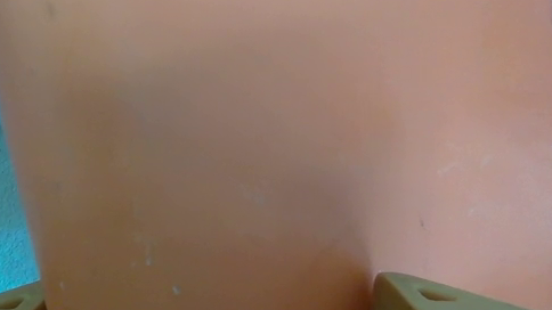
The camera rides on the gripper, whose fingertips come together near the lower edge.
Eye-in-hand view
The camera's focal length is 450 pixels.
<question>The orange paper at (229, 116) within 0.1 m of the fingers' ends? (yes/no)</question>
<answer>Yes</answer>
